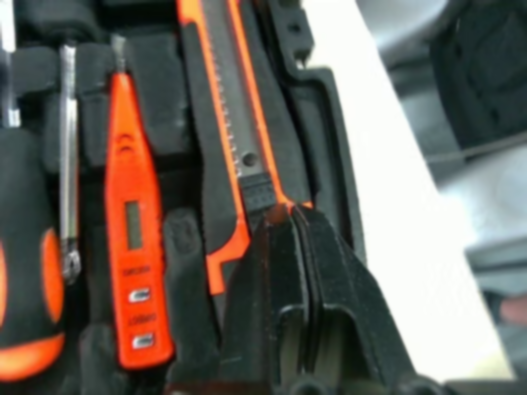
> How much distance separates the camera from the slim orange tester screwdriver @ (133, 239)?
around 10.2cm
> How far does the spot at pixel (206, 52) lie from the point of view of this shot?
around 11.7cm
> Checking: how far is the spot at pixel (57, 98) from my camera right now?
around 11.4cm
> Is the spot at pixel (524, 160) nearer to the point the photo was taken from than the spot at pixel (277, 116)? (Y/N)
N
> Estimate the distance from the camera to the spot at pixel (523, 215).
around 28.4cm
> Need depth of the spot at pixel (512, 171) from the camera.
around 28.9cm
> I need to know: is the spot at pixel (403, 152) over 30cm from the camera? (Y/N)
N
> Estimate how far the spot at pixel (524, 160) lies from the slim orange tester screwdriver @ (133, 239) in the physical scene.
around 33.4cm
